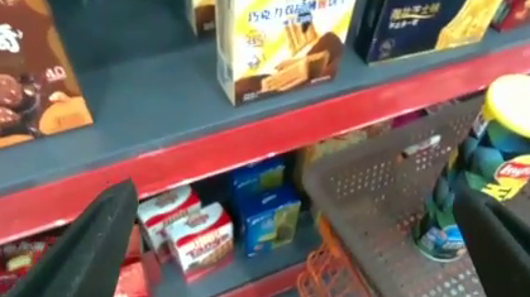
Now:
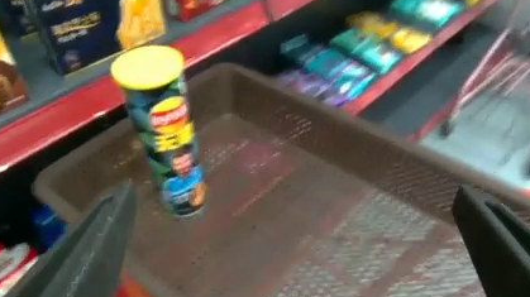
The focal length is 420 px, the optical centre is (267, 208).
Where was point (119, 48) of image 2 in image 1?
[431, 47]
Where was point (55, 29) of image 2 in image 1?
[394, 13]
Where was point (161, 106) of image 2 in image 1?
[526, 158]
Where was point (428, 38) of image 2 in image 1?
out of view
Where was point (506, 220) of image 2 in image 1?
on the gripper
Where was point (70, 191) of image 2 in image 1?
[328, 190]
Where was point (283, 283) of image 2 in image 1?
out of view
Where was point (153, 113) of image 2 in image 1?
[512, 162]
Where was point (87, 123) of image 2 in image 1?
[372, 122]
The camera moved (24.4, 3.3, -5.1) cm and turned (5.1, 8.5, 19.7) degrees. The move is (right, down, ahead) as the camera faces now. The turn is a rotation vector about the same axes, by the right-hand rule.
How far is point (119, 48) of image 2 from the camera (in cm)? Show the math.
Match in image 1: (431, 47)
Lens distortion: small
With the camera's turn undone = (431, 47) rotated by (-5.1, -8.5, -19.7) degrees = (307, 61)
Disparity in x = 307 - 119 = 188 px
Pixels from centre = 307 - 267 = 40 px
Depth = (focal length × move right - pixels from centre × move ahead) / disparity = (420 × 24.4 - 40 × (-5.1)) / 188 = (10248 - (-204)) / 188 = 10452 / 188 = 55.6 cm
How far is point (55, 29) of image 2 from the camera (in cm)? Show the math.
Match in image 1: (394, 13)
Lens distortion: small
With the camera's turn undone = (394, 13) rotated by (-5.1, -8.5, -19.7) degrees = (264, 41)
Disparity in x = 264 - 55 = 209 px
Pixels from centre = 264 - 267 = -3 px
Depth = (focal length × move right - pixels from centre × move ahead) / disparity = (420 × 24.4 - (-3) × (-5.1)) / 209 = (10248 - 15.3) / 209 = 10232.7 / 209 = 49.0 cm
